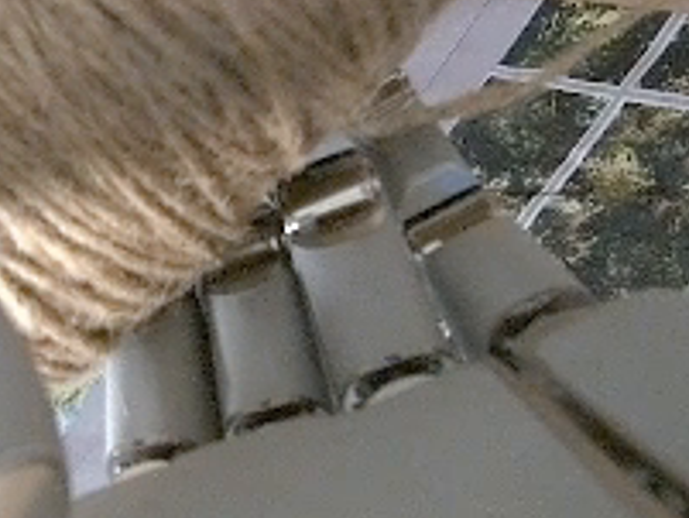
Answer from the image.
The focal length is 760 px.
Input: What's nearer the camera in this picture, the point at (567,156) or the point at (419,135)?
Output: the point at (419,135)
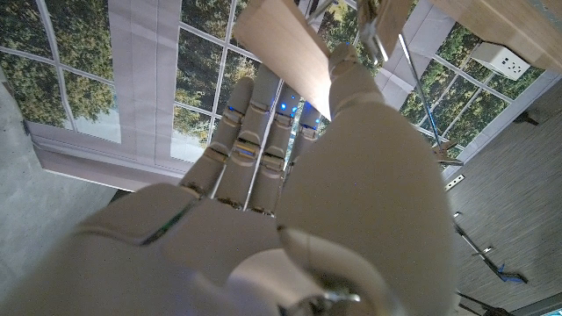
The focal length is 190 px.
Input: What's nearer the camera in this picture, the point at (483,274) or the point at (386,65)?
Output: the point at (386,65)
